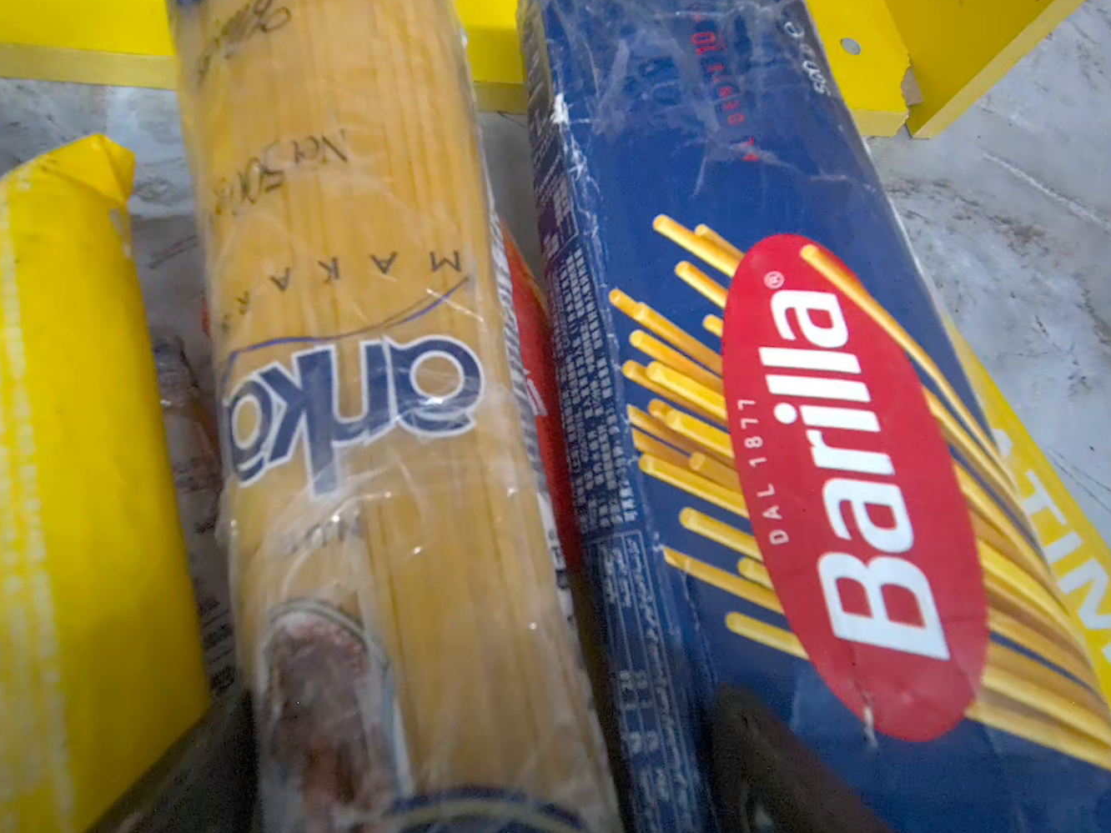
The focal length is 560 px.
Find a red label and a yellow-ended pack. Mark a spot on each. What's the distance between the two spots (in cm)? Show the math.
Red label: at (842, 456), depth ≈ 10.3 cm
Yellow-ended pack: at (19, 675), depth ≈ 8.6 cm
Offset across the image ≈ 14.0 cm
Depth offset = 10.3 - 8.6 = 1.7 cm
Straight-line distance = √(offset across the image² + depth offset²) = √(14.0² + 1.7²) = 14.1 cm
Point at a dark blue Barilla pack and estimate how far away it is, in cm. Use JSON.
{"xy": [814, 560], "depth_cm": 9.7}
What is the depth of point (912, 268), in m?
0.118
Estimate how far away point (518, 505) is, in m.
0.089
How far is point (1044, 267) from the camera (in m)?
0.243
